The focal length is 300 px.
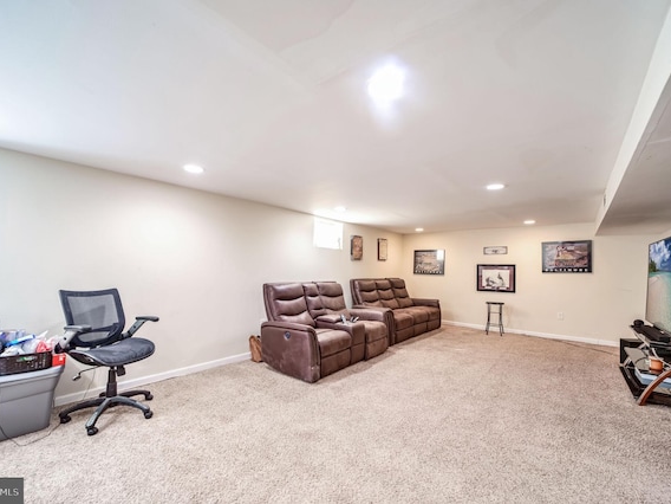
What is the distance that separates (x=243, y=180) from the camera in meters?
3.12

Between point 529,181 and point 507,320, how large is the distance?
392cm

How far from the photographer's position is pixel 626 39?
1.22 meters

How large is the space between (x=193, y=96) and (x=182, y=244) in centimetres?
215

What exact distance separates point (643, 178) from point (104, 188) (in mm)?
4491

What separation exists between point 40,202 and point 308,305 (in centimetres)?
306

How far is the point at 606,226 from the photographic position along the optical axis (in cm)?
445

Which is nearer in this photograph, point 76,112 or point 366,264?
point 76,112

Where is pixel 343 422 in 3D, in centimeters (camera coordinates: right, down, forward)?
(5, 132, 233)

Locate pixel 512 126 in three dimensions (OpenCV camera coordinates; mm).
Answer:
(1098, -787, 1942)

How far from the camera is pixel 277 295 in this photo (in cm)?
391

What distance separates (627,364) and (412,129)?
3.92 m

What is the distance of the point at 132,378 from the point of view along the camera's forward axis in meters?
2.89

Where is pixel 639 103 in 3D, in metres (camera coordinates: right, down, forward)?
(1.56, -0.76, 1.63)

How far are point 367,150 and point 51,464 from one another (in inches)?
115

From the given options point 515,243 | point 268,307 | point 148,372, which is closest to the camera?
point 148,372

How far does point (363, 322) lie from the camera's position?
14.0ft

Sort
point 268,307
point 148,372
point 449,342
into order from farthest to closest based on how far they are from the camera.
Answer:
point 449,342 → point 268,307 → point 148,372

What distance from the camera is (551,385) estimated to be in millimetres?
3300

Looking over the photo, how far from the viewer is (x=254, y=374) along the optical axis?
11.1 ft

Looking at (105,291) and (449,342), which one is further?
(449,342)

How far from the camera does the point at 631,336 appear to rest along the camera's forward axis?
5132 millimetres

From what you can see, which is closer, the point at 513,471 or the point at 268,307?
the point at 513,471
